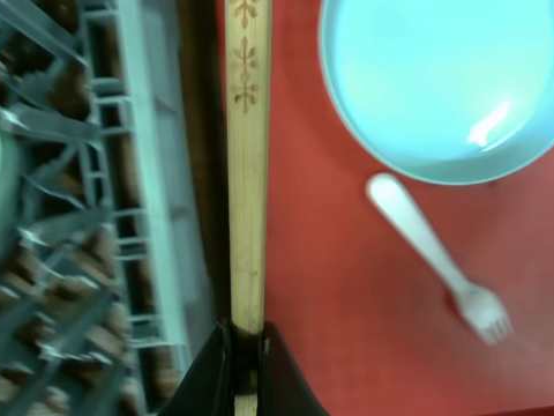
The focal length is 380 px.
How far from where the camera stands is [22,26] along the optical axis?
17.0cm

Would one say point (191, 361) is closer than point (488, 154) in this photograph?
Yes

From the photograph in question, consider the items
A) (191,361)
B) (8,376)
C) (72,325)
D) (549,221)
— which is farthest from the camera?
(549,221)

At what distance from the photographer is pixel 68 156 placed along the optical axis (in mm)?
226

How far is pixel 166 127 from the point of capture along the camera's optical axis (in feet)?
0.55

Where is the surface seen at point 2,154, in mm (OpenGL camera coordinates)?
(-132, 26, -169)

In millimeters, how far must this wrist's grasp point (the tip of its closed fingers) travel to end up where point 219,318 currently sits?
175

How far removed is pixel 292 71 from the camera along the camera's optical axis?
252mm

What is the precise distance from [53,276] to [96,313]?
5.7 cm

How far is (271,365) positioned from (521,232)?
0.925 ft

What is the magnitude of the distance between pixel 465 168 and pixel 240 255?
0.23m

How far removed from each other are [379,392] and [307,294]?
3.74 inches

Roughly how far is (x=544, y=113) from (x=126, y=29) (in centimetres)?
27.2

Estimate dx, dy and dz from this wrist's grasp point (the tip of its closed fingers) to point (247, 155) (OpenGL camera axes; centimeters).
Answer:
(0.2, 4.4, 2.1)

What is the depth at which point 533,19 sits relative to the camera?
0.27 m

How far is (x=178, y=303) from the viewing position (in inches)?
6.36

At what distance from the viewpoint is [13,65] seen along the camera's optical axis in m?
0.22

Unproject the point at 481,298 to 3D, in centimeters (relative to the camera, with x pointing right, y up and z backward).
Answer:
(14.8, -6.6, -28.3)

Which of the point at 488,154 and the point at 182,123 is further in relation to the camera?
the point at 488,154

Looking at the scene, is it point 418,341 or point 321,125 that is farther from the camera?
point 418,341

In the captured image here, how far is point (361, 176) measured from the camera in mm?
266

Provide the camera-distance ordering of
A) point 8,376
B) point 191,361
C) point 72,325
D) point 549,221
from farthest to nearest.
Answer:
point 549,221, point 8,376, point 72,325, point 191,361

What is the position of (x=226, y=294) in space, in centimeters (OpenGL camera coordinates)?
(-3.6, -6.0, -26.0)

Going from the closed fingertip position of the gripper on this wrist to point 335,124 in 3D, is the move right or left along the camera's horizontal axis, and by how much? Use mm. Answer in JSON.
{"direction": "right", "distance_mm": 47}

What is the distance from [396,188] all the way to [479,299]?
0.346 ft

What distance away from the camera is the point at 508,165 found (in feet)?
0.87

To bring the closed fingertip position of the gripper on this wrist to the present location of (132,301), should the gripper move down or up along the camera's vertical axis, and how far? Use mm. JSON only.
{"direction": "down", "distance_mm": 28}
